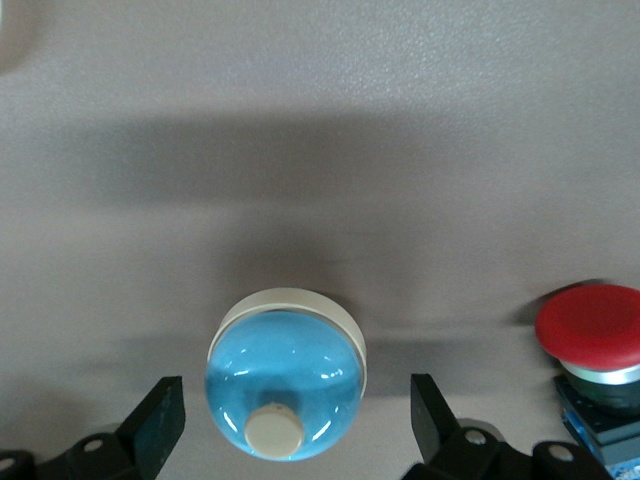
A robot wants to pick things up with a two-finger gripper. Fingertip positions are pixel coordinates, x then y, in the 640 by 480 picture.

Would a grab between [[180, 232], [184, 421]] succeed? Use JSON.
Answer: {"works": false, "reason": "misses"}

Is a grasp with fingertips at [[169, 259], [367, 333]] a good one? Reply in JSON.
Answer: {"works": false, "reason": "slips"}

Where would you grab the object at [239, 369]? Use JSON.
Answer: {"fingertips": [[189, 340], [375, 403]]}

